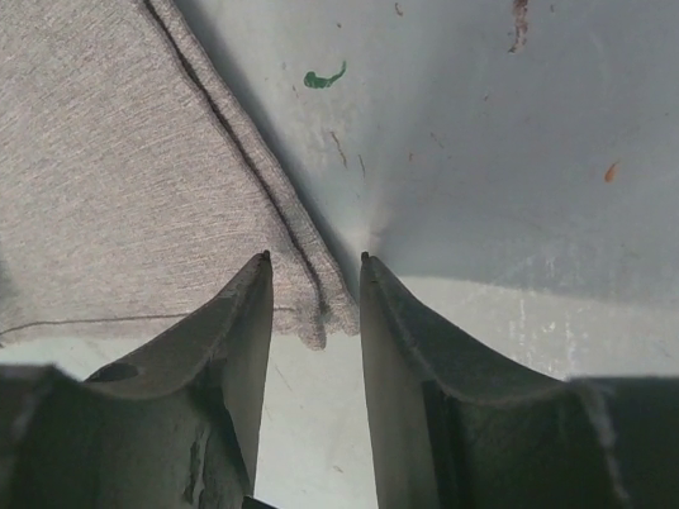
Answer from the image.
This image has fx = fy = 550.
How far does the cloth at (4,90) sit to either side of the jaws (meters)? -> Left 0.107 meters
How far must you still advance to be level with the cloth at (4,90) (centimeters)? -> Around 6.7 centimeters
